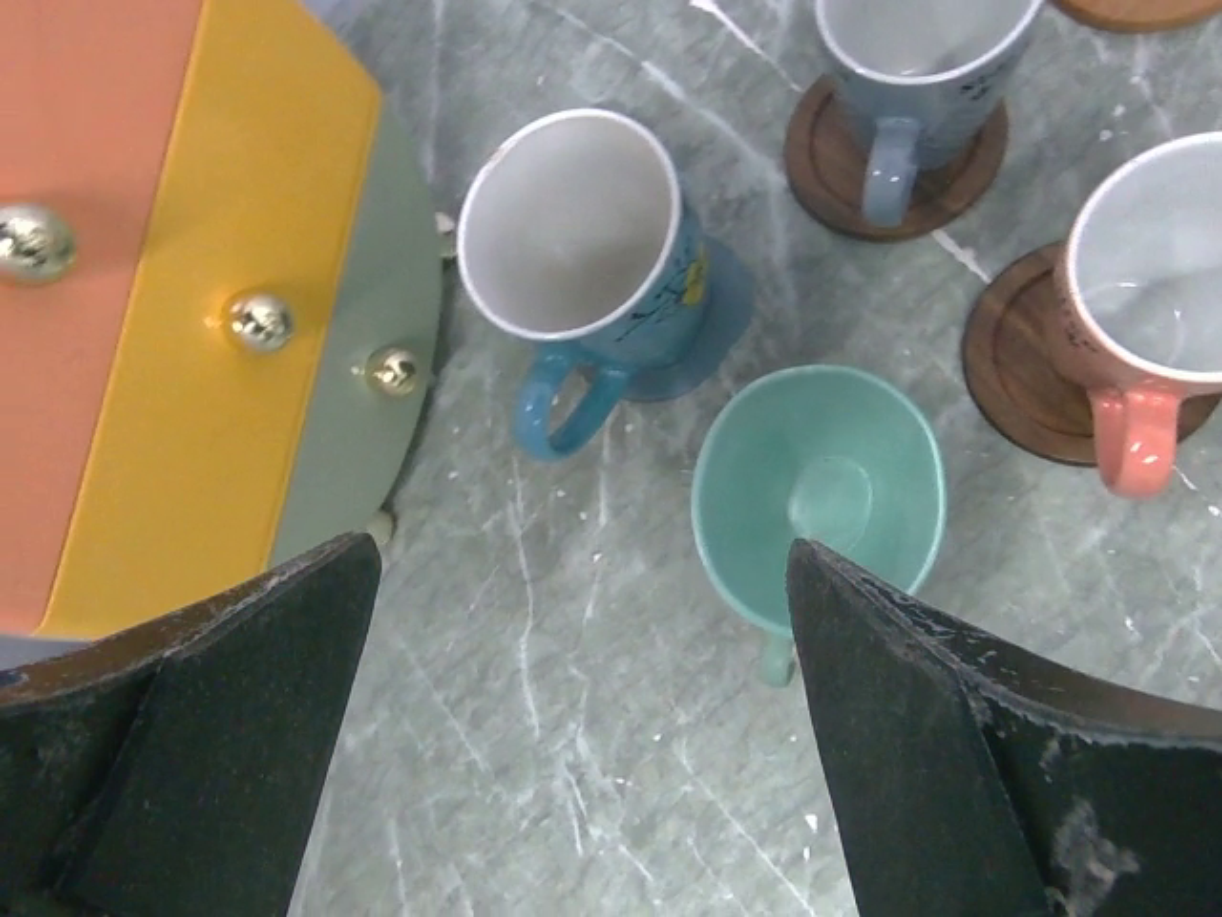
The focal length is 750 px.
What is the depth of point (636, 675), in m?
0.337
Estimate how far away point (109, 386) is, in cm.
22.2
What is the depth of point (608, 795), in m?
0.336
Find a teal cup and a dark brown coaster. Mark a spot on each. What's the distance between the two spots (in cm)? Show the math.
Teal cup: at (816, 453), depth ≈ 30.7 cm
Dark brown coaster: at (1037, 409), depth ≈ 28.8 cm
Offset in the image plane ≈ 8.3 cm
Depth offset = 30.7 - 28.8 = 1.9 cm
Total distance = √(offset in the image plane² + depth offset²) = √(8.3² + 1.9²) = 8.5 cm
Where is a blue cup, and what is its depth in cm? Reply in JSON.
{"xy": [587, 258], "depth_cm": 31.4}
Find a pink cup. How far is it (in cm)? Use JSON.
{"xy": [1135, 335], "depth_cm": 27.3}
